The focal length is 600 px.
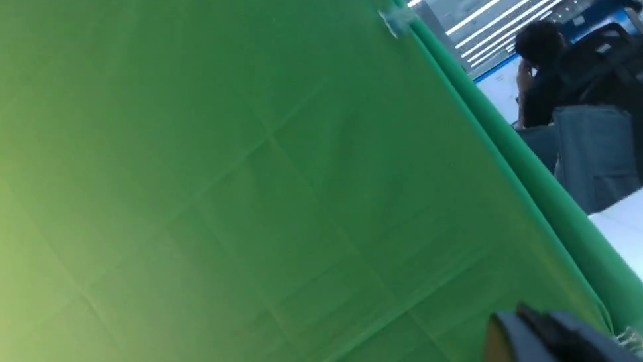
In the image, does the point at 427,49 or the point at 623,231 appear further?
the point at 623,231

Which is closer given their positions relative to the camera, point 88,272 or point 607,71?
point 88,272

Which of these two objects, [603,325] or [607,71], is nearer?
[603,325]

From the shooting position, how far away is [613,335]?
66.4 centimetres

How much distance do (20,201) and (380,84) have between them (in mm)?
444

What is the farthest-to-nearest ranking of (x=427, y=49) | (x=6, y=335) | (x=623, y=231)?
1. (x=623, y=231)
2. (x=6, y=335)
3. (x=427, y=49)

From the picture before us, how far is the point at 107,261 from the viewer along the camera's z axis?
717 mm

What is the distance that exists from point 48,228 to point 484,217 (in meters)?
0.506

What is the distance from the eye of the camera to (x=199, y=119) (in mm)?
673

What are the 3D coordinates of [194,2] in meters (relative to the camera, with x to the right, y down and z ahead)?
(-0.136, -0.191, 0.648)

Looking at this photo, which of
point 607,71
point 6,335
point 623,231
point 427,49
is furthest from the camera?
point 607,71

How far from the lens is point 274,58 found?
0.649 metres

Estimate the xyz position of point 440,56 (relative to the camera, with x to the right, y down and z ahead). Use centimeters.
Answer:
(12.1, -12.7, 62.0)

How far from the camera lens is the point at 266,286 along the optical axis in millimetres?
703

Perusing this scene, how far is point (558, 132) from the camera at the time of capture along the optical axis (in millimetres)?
1192

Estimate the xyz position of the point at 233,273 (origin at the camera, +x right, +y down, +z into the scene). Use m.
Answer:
(-0.104, 0.109, 0.704)

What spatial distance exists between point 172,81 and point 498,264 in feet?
1.350

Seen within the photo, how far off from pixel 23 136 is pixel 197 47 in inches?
9.12

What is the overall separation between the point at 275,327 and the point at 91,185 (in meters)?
0.273

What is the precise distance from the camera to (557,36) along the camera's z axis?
2.154 m

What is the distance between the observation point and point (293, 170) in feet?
2.203

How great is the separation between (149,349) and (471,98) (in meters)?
0.482

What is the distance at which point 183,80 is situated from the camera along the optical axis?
66.5 centimetres
